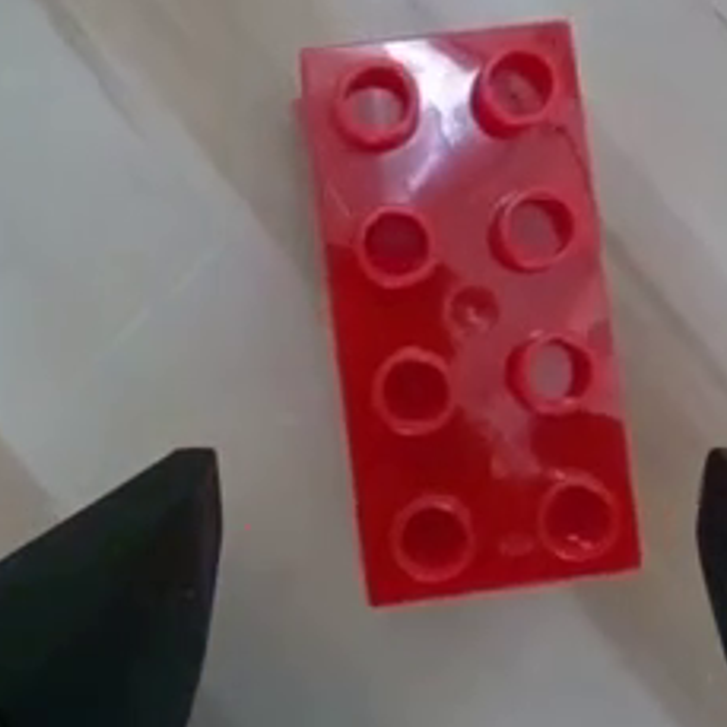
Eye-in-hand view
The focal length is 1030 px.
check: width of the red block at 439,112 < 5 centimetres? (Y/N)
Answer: Y
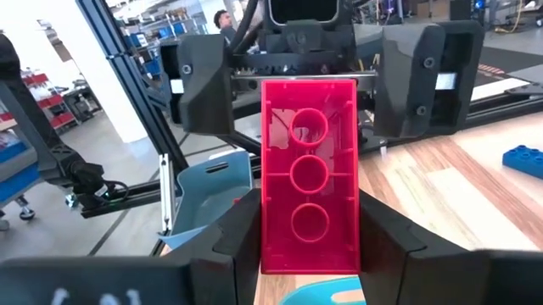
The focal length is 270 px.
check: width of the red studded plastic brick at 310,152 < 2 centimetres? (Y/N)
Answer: N
